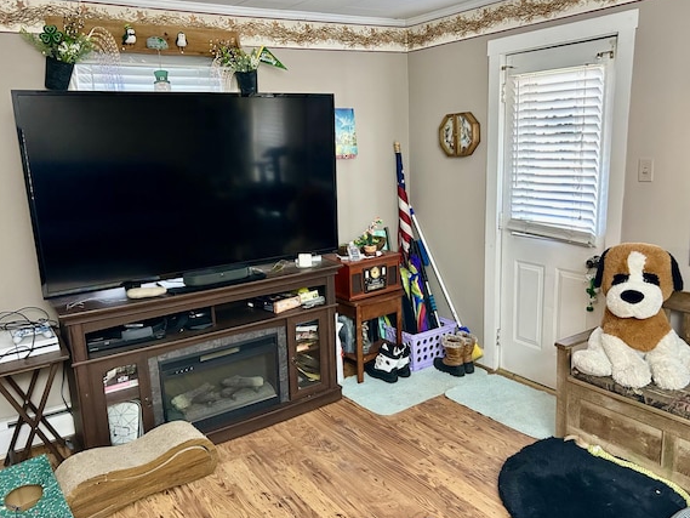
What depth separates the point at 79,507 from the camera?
2.41 meters

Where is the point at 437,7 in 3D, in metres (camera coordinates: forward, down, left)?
(3.67, -1.60, -0.59)

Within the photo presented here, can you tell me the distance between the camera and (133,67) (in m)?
3.14

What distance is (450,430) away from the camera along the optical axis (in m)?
3.11

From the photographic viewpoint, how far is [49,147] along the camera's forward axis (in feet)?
8.48

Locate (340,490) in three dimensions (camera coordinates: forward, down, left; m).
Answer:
(2.62, 1.05, 0.02)

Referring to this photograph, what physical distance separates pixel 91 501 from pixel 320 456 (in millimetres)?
1046

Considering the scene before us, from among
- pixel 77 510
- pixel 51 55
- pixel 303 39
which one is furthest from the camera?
pixel 303 39

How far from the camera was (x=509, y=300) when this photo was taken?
3.75 m

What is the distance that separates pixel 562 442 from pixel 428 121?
90.2 inches

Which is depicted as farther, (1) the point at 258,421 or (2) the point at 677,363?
(1) the point at 258,421

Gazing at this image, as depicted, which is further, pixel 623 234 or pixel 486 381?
pixel 486 381

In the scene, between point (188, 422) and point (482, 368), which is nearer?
point (188, 422)

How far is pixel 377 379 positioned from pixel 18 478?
2.07 meters

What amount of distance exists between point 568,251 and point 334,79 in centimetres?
186

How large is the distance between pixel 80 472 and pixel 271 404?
1057mm

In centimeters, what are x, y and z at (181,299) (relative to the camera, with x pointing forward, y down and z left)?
(286, 20, 80)

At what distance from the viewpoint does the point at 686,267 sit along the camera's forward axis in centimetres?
272

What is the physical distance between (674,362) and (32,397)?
3.17 metres

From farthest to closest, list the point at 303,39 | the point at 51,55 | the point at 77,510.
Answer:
the point at 303,39, the point at 51,55, the point at 77,510

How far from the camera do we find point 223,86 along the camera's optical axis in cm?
342

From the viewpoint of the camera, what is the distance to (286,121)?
3.19 metres

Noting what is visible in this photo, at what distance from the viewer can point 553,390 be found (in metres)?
3.52
